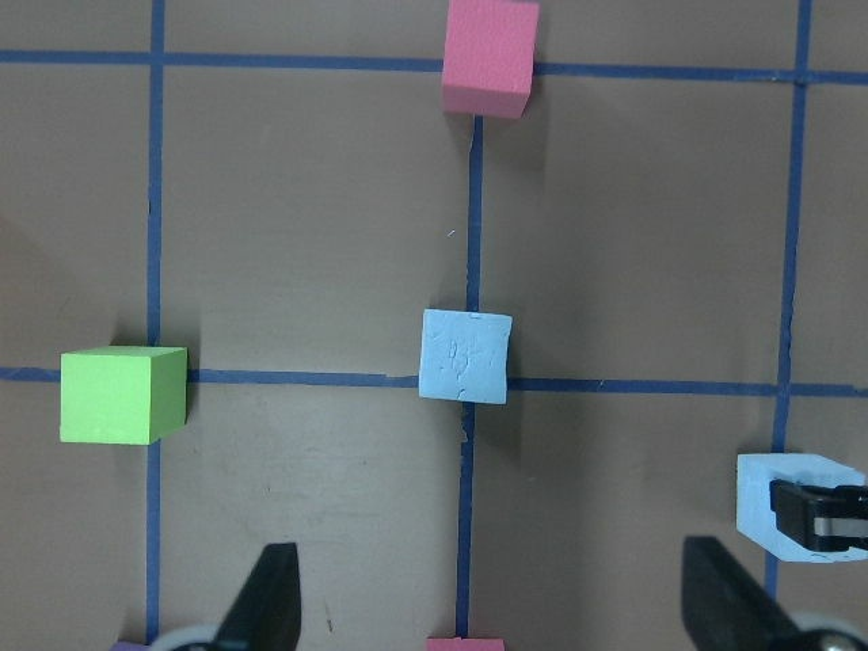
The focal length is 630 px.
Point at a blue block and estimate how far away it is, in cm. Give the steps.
Location: (463, 366)
Endpoints: (460, 401), (468, 311)
Apparent span = √((468 - 460)² + (401 - 311)²) = 90 px
Physical span ≈ 6.0 cm
Depth = focal length × physical span / apparent span = 630 × 6.0 / 90 = 42.0 cm
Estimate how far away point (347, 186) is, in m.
0.47
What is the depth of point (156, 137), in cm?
46.6
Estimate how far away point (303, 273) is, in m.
0.47
